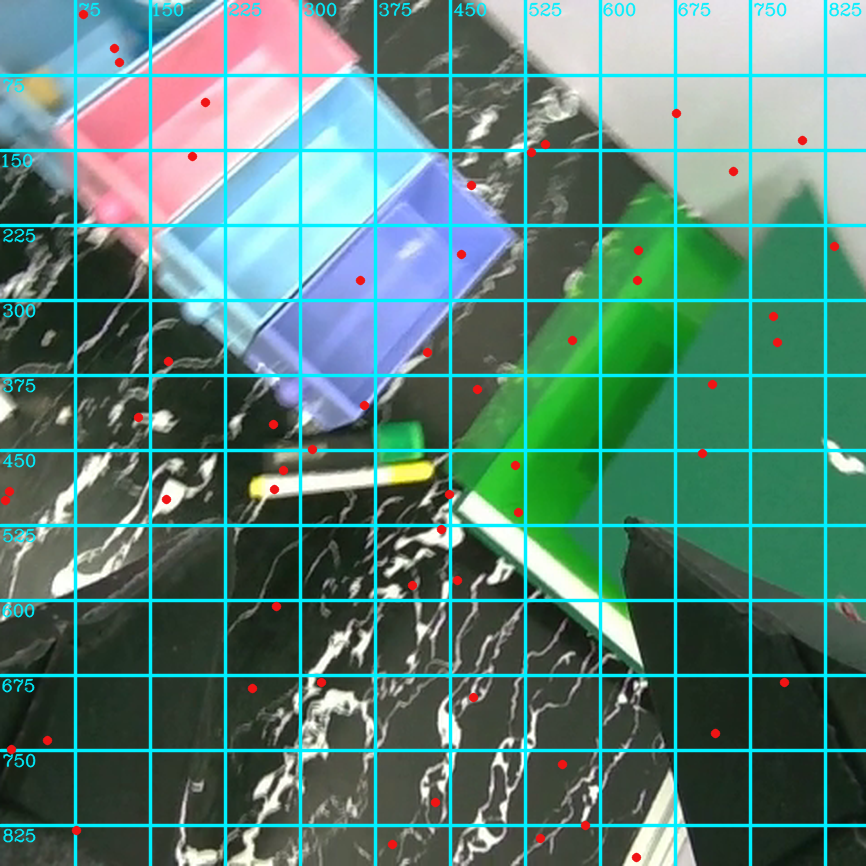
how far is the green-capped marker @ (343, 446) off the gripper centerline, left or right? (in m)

0.056 m left, more or less.

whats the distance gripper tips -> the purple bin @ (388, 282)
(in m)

It's 0.382 m.

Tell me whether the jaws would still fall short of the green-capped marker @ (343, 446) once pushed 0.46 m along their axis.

No

